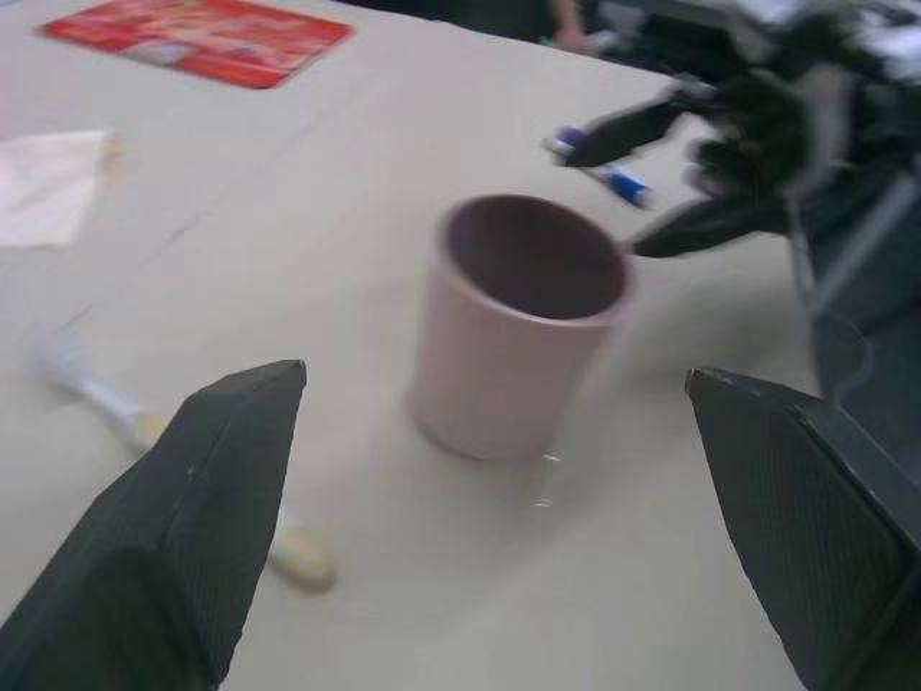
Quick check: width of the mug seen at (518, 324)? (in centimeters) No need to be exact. About 7 centimeters.
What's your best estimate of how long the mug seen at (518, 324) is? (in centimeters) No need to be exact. About 11 centimeters, I think.
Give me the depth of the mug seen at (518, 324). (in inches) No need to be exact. I'd estimate 7 inches.
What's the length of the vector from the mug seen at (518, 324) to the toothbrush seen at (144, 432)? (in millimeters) 162 millimeters
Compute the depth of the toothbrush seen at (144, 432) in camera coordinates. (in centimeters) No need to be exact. Roughly 23 centimeters from the viewpoint.
